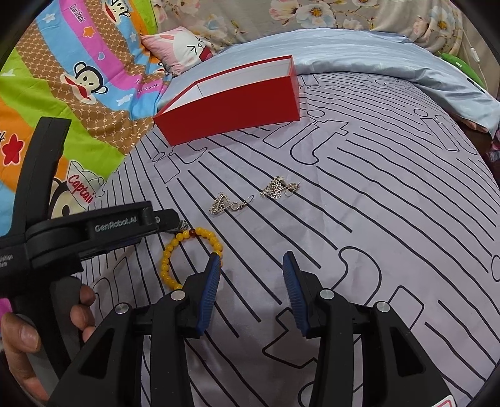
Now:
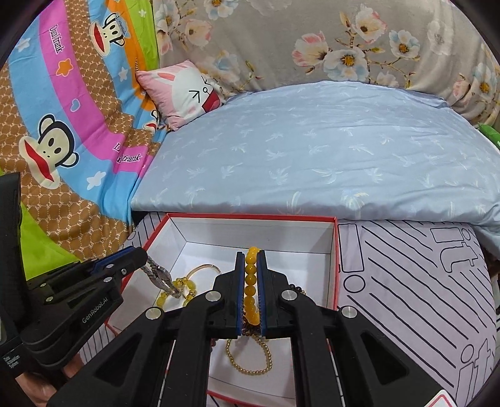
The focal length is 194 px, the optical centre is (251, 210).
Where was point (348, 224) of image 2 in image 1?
[308, 74]
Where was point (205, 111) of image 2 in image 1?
[202, 61]
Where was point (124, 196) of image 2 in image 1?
[151, 103]
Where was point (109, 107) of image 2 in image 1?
[126, 59]
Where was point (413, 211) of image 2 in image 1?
[349, 63]
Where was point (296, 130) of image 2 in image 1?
[274, 51]
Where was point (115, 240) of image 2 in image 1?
[144, 130]
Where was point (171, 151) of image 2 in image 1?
[181, 80]
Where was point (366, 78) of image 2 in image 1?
[333, 24]
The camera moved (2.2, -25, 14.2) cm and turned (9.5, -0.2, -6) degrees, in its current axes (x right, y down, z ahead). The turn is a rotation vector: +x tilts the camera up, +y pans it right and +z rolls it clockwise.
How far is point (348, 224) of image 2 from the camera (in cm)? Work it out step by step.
Match in image 1: (308, 74)
Lens distortion: too large to triangulate
Depth by eye ≈ 24.9 cm
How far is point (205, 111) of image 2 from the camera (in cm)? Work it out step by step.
Match in image 1: (202, 61)
Lens distortion: too large to triangulate
Depth by eye ≈ 81.2 cm
